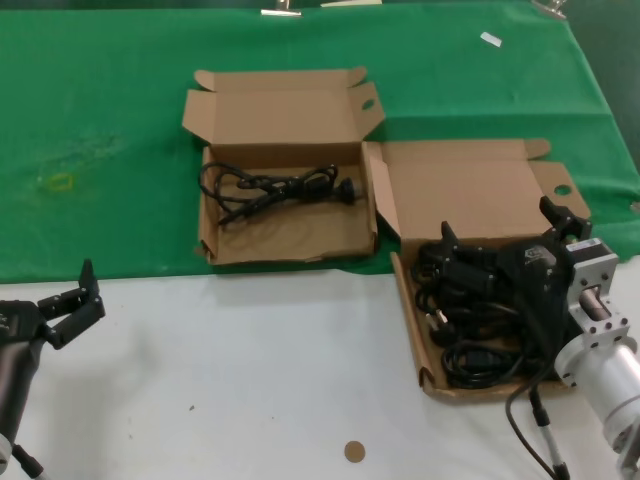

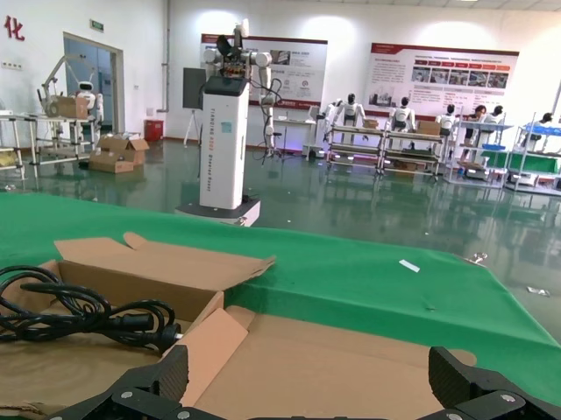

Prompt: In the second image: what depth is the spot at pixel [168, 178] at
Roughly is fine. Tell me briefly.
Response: Around 4.5 m.

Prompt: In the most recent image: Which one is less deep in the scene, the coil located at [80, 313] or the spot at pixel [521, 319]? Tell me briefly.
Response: The coil located at [80, 313] is the nearer one.

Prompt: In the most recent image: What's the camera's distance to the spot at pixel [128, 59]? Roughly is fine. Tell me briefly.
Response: The depth is 5.8 m.

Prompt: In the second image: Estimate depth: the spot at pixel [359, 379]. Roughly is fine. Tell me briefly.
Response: The depth is 0.4 m.

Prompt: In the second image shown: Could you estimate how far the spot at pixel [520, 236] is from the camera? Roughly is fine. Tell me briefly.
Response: About 3.5 m.

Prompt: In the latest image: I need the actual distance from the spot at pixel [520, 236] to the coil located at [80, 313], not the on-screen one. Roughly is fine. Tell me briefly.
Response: Around 4.1 m, point to point.

